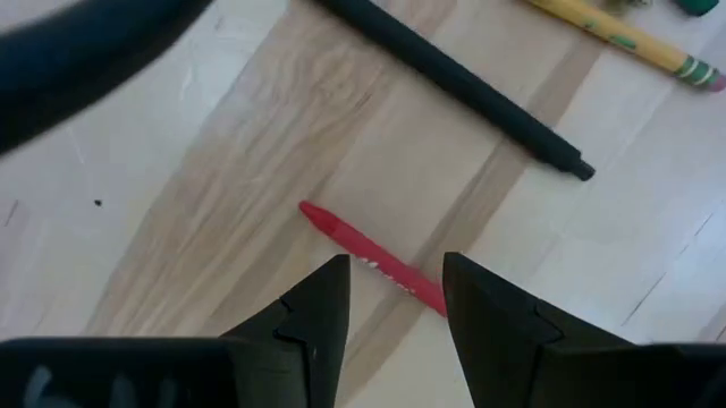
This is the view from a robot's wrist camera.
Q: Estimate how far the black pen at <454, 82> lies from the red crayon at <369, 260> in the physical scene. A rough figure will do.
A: 0.07 meters
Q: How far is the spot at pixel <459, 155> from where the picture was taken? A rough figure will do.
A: 0.14 meters
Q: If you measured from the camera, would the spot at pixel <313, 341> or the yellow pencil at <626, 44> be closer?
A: the spot at pixel <313, 341>
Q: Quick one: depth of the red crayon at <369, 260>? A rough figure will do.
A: 0.13 meters
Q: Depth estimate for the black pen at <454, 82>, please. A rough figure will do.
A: 0.13 meters
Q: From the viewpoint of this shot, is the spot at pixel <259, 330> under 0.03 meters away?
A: nope
